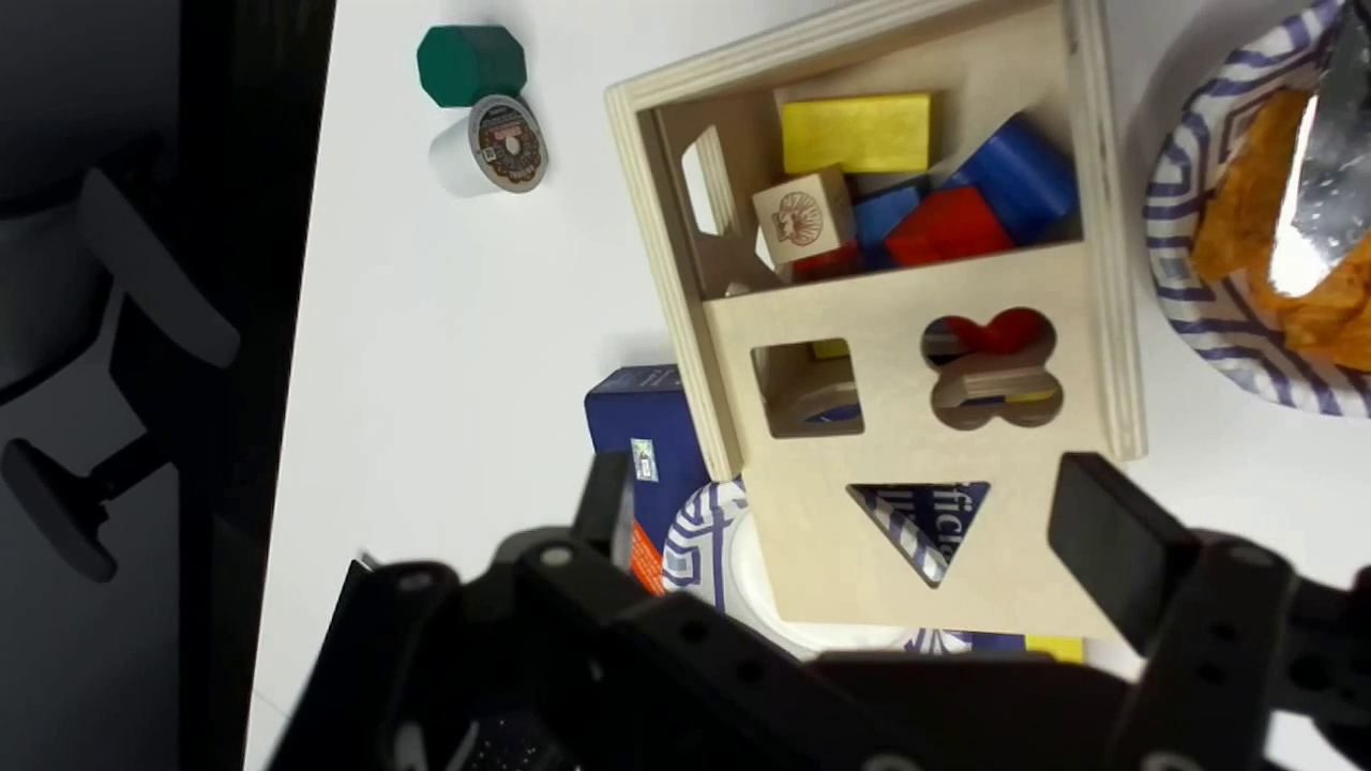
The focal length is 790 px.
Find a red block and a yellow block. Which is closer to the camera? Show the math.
Red block: at (947, 228), depth ≈ 29.9 cm
Yellow block: at (858, 134), depth ≈ 33.2 cm
Comparison: 29.9 < 33.2
Closer to the camera: red block
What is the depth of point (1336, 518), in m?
0.330
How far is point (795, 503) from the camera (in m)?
0.294
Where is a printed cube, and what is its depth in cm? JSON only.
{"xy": [799, 216], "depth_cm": 31.5}
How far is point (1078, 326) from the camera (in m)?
0.228
